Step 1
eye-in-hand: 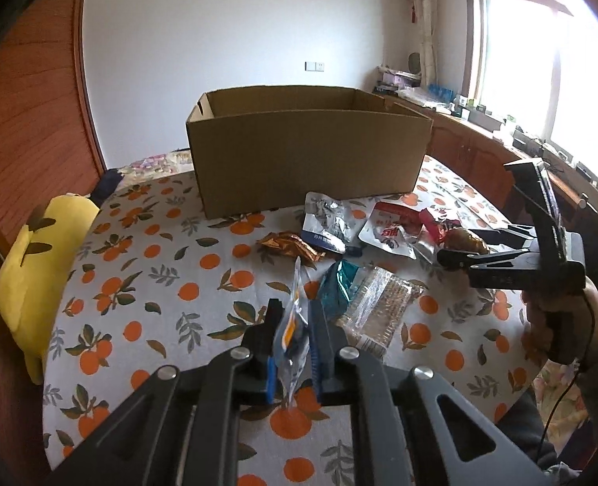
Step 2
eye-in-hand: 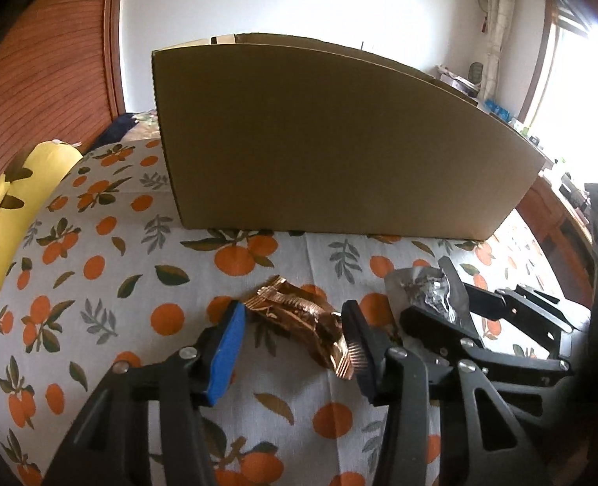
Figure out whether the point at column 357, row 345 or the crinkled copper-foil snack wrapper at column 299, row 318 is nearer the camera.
the point at column 357, row 345
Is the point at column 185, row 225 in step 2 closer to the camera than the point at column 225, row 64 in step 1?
yes
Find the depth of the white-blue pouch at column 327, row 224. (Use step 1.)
9.8 in
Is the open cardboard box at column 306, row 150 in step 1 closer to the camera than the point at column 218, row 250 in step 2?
no
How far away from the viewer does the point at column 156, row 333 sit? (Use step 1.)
6.5 in
